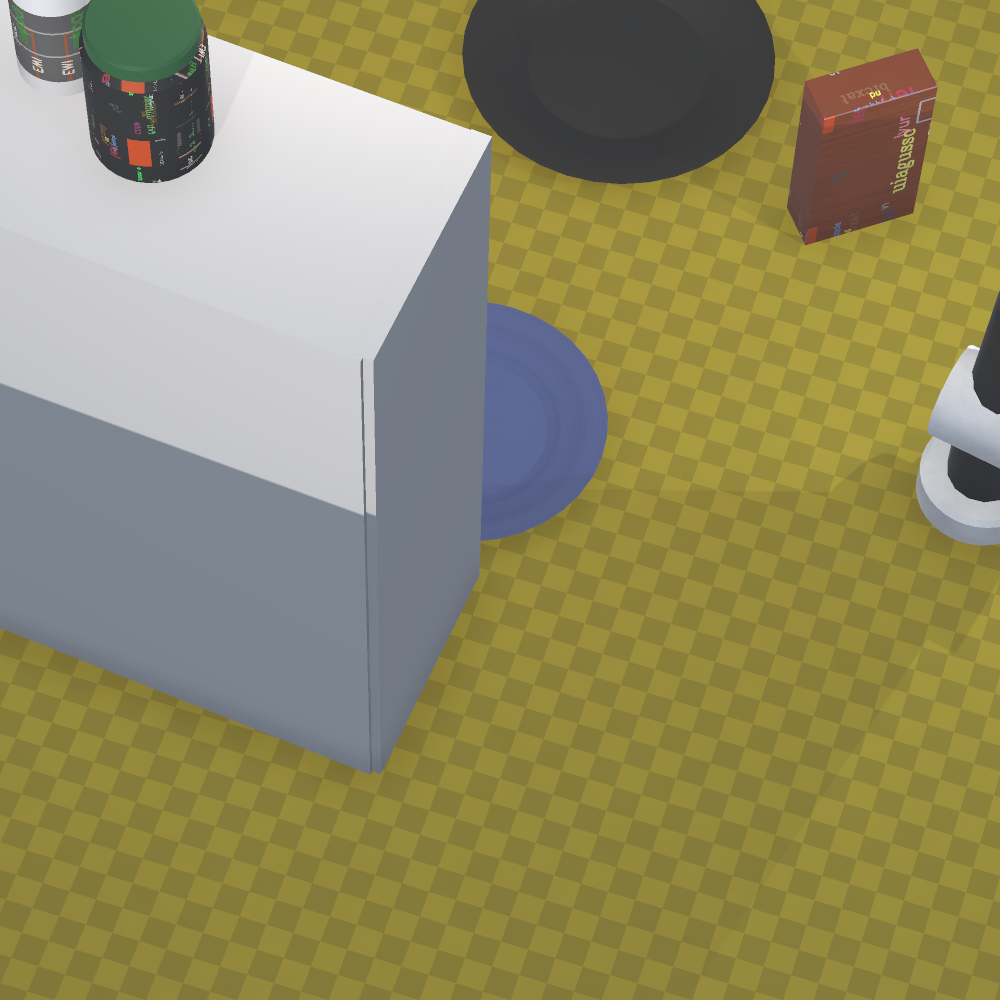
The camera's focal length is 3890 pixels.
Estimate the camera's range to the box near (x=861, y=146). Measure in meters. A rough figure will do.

around 3.0 m

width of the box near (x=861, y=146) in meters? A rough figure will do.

around 0.1 m

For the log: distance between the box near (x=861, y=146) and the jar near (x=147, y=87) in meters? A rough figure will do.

around 0.8 m

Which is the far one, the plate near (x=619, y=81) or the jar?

the plate

